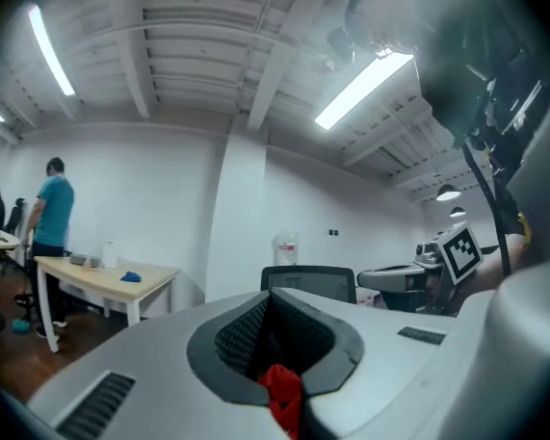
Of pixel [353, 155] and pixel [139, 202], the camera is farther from pixel [353, 155].
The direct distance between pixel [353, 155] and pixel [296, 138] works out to 1.10 meters.
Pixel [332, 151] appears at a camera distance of 2.53 meters.
